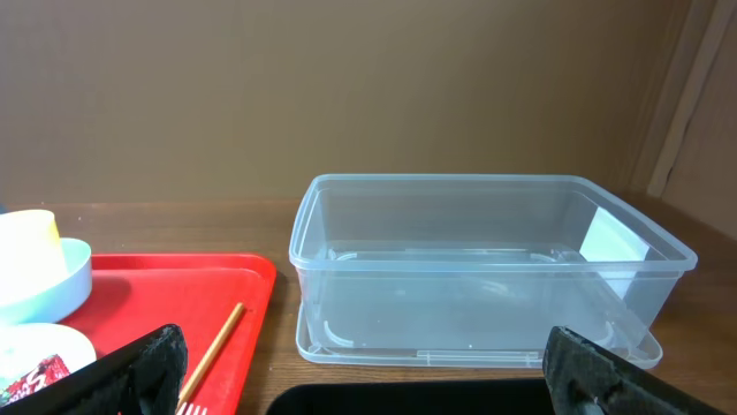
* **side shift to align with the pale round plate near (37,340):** left: 28cm
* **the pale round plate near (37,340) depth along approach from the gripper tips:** 17cm
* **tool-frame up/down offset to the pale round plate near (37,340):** down: 17cm
